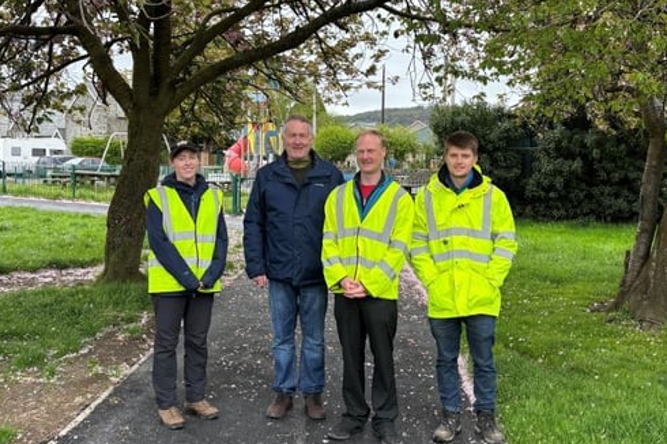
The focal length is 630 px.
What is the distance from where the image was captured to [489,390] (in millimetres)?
4177

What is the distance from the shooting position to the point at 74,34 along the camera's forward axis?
860 centimetres

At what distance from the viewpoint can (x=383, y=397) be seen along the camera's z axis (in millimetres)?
4149

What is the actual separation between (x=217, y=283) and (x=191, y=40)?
508 centimetres

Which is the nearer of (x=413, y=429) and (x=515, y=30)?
(x=413, y=429)

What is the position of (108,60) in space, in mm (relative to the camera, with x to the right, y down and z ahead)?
(-2948, -2120, 8335)

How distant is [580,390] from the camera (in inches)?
193

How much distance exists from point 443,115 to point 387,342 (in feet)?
56.5

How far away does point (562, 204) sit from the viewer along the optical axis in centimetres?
1877

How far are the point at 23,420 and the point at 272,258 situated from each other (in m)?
2.04

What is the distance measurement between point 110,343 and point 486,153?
1557 centimetres

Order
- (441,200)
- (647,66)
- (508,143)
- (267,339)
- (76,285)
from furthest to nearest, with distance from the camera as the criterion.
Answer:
(508,143) > (76,285) > (267,339) > (647,66) > (441,200)

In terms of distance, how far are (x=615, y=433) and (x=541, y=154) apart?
15.9m

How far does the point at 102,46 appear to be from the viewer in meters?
8.39

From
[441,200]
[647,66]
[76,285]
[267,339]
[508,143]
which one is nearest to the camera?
[441,200]

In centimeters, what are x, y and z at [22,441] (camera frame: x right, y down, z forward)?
(-197, 139, 416)

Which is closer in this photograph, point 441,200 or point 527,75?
point 441,200

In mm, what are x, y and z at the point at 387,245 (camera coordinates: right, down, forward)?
(344, 149, 4032)

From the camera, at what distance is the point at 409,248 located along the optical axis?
4.16 m

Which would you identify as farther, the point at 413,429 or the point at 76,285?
the point at 76,285

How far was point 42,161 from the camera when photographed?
129 ft

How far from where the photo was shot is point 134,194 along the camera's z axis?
8604mm

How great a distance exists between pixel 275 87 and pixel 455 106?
9.78 m
